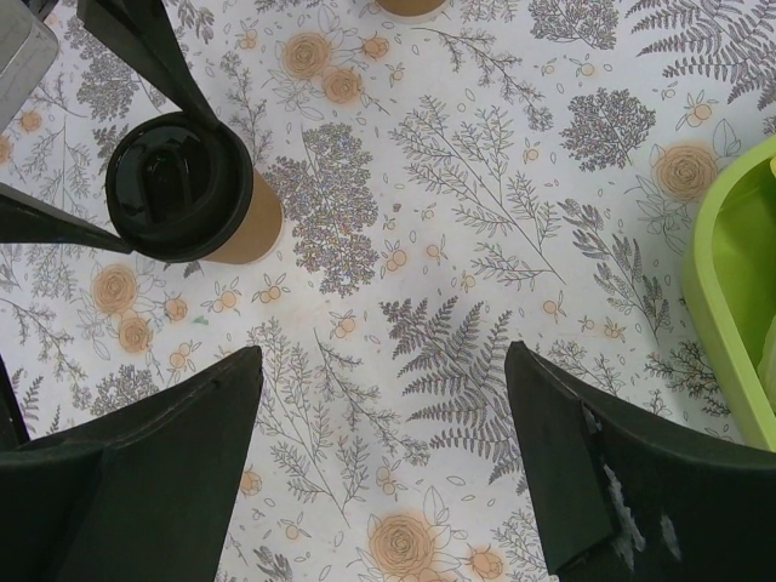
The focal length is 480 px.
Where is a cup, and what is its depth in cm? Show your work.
Position in the image: (189, 199)
Edge pixels: (192, 260), (195, 122)
Span in the image = sqrt((195 - 192)^2 + (260 - 122)^2) = 138 px
Real span ≈ 7.5 cm
Depth = focal length * real span / span in the image = 480 * 7.5 / 138 = 26.1 cm
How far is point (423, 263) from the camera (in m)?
0.337
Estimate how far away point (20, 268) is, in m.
0.391
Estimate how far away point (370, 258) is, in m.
0.344
